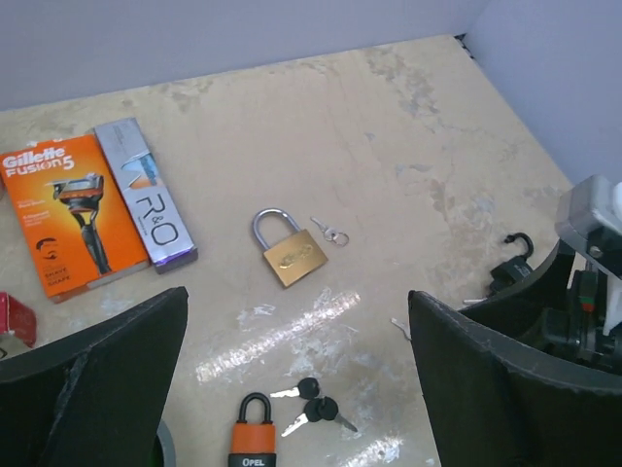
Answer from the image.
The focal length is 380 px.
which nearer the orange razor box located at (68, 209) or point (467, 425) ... point (467, 425)
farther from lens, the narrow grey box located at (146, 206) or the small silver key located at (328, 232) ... small silver key
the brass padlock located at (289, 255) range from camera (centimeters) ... 46
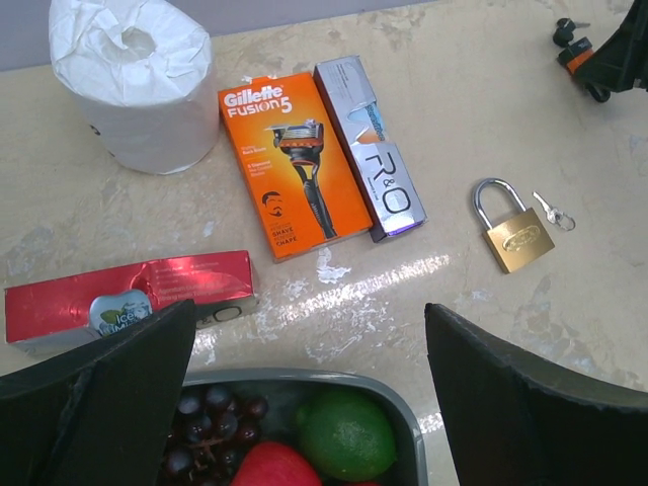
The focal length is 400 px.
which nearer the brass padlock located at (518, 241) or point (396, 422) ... point (396, 422)
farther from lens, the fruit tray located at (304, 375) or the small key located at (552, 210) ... small key
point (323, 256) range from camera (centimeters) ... 39
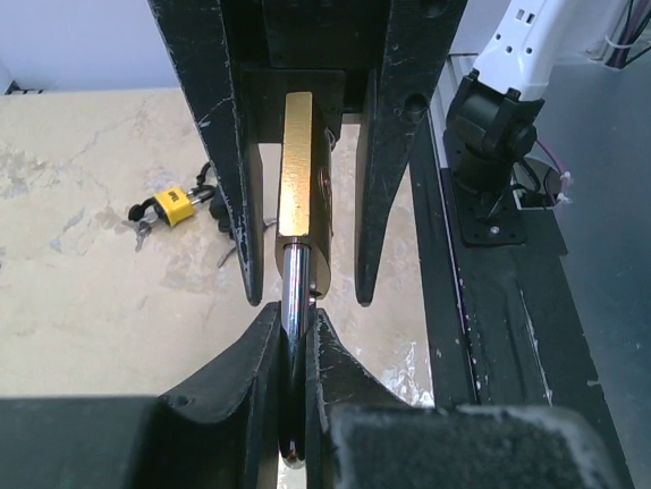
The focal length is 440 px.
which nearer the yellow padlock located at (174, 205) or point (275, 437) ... point (275, 437)
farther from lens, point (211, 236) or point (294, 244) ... point (211, 236)
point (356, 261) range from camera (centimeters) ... 17
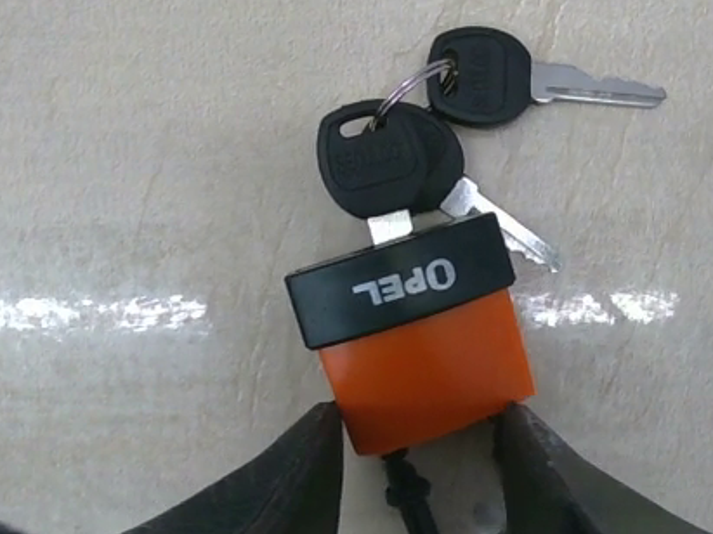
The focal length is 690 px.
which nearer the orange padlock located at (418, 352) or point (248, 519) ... point (248, 519)
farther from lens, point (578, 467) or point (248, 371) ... point (248, 371)
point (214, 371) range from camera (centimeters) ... 16
